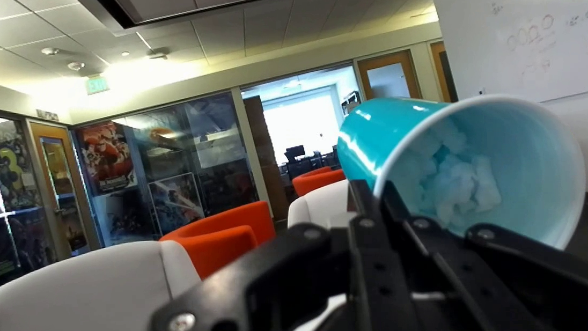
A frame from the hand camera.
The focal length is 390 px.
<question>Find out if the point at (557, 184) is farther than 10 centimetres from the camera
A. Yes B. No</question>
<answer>A.</answer>
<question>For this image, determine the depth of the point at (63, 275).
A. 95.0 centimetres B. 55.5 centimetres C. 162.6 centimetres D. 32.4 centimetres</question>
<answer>A.</answer>
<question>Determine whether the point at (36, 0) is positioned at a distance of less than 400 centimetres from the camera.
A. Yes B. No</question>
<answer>A.</answer>
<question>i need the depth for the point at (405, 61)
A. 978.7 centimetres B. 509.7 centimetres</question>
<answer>B.</answer>
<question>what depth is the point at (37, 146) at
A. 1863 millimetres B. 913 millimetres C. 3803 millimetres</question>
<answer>C.</answer>
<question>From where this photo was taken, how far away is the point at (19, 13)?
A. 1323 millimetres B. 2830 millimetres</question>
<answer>B.</answer>
